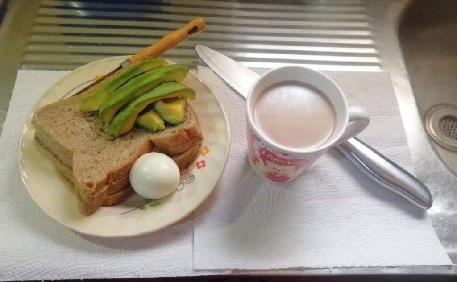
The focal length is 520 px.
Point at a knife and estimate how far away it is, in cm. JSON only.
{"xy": [348, 147], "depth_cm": 49.0}
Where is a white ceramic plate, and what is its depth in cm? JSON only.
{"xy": [134, 206], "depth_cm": 44.8}
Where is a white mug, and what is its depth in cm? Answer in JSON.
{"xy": [296, 158], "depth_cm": 41.5}
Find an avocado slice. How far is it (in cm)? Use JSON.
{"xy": [139, 88], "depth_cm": 45.0}
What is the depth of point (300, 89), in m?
0.447
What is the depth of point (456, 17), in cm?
64.6
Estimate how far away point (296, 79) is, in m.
0.446
